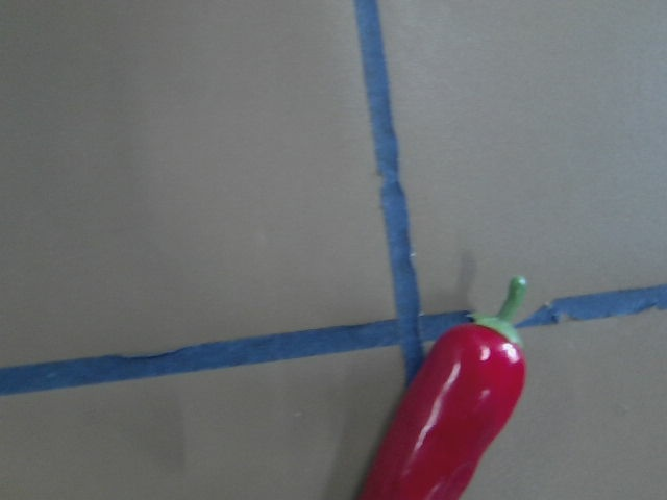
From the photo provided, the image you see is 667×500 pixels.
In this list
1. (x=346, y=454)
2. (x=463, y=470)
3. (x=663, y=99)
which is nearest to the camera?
(x=463, y=470)

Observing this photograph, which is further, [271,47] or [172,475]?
[271,47]

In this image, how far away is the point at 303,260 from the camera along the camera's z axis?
0.19m

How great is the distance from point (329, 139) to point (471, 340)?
0.10m

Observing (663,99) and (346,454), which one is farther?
(663,99)

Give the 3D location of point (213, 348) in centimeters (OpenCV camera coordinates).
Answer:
(-4.6, 3.6, 18.4)

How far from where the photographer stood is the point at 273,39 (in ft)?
0.66

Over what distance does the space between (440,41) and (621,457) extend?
185 millimetres

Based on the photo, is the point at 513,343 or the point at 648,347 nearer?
the point at 513,343

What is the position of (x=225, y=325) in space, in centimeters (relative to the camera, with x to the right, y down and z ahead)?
(-4.1, 2.8, 18.6)

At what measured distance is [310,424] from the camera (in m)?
0.18

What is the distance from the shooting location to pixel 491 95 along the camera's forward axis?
0.671ft

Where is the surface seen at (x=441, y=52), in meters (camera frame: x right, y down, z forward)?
(0.045, -0.085, 0.205)

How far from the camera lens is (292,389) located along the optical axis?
18.5cm

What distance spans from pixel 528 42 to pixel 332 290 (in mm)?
137

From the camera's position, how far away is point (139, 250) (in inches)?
7.36

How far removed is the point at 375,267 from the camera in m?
0.19

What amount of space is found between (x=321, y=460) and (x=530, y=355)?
91 millimetres

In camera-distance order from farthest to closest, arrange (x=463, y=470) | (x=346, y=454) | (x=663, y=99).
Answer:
1. (x=663, y=99)
2. (x=346, y=454)
3. (x=463, y=470)

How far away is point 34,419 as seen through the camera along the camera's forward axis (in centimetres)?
17.7

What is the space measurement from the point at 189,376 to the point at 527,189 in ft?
0.51

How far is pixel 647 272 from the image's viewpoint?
0.656ft

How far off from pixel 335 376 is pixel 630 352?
120mm
